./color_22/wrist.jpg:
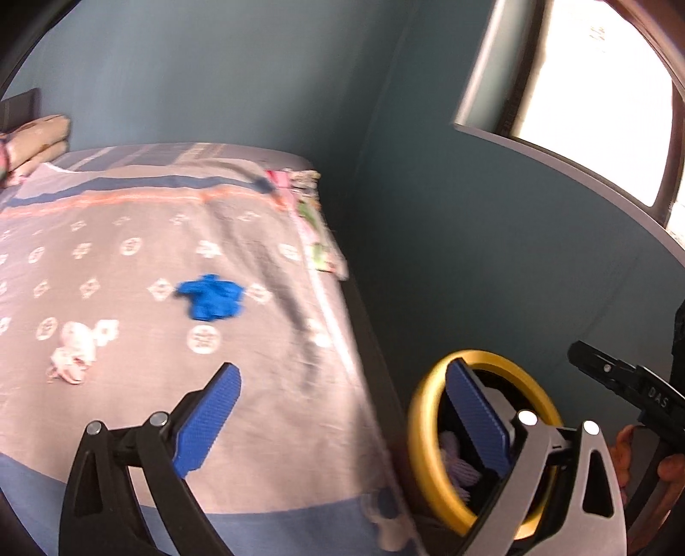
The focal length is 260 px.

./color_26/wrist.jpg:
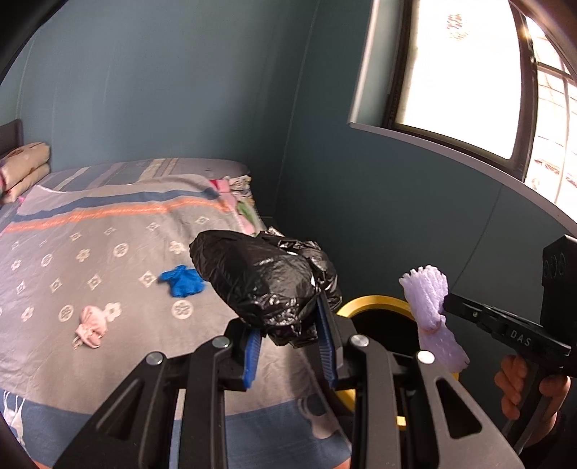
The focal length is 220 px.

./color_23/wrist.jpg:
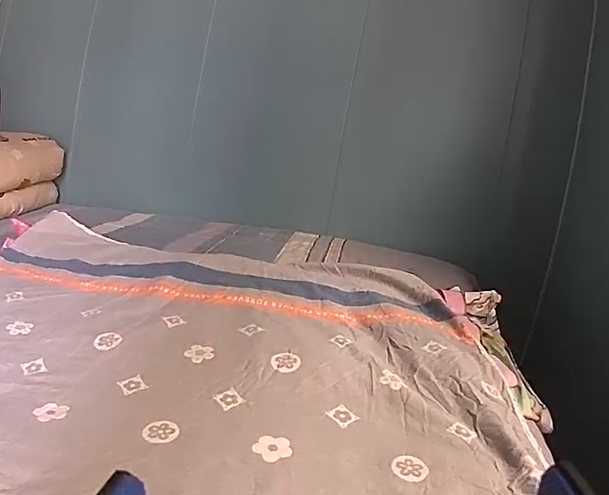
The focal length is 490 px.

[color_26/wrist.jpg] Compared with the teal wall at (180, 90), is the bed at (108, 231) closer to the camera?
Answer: yes
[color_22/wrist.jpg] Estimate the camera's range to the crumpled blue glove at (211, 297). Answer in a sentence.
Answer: It's 33.4 centimeters away.
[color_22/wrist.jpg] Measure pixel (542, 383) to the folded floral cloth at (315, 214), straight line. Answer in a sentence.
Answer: I get 68.9 centimeters.
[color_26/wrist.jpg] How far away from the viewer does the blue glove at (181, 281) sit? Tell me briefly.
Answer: About 41.4 centimeters from the camera.
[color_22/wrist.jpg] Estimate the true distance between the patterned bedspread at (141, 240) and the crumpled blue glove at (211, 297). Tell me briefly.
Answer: Around 23.0 centimeters, point to point.
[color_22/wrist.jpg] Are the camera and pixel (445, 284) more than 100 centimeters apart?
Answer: no
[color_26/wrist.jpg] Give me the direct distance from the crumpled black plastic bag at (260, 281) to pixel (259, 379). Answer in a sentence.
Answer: The distance is about 29.6 centimeters.
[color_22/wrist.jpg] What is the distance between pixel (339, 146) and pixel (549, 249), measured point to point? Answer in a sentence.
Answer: It comes to 135.9 centimeters.
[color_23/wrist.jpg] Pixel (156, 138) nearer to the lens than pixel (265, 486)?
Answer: no
